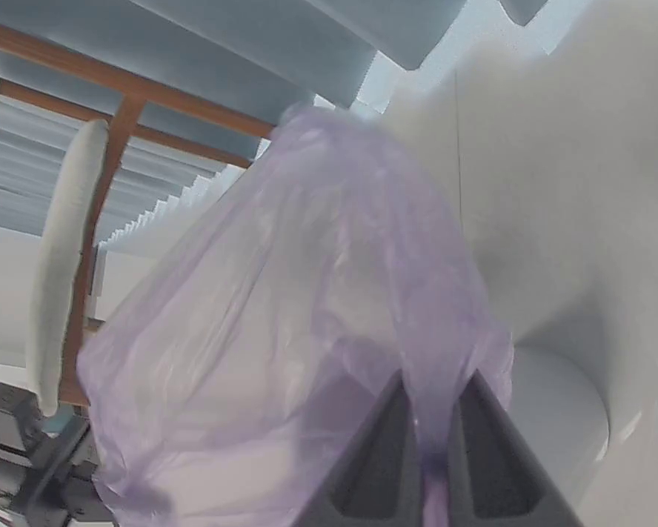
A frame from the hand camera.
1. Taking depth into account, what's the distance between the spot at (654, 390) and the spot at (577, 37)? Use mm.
Estimated: 421 millimetres.
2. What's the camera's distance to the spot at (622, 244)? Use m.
0.317 metres or so.
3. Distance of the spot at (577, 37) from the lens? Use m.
0.345 metres.
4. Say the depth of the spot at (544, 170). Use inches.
Roughly 15.3 inches from the viewpoint.
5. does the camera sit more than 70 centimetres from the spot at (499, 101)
nope
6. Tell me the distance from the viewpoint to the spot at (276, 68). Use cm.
It's 56.2 centimetres away.
